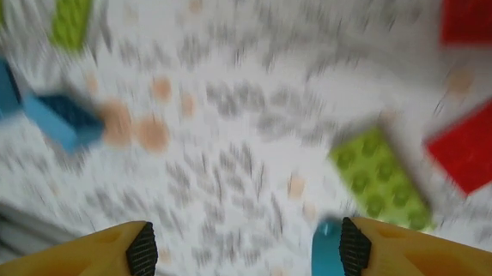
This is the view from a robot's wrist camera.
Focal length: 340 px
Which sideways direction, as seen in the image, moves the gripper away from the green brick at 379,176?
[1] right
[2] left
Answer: 2
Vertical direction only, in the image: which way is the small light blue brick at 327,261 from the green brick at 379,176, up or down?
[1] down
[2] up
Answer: 1
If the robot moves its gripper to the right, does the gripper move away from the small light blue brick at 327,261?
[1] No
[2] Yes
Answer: 1
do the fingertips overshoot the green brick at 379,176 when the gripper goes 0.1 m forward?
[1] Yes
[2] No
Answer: 1
